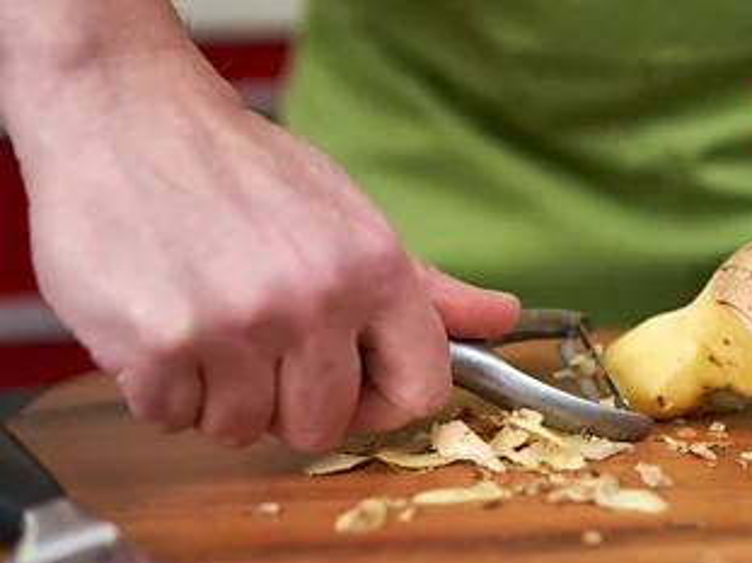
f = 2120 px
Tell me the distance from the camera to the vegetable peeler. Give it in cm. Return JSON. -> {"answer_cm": 55.4}
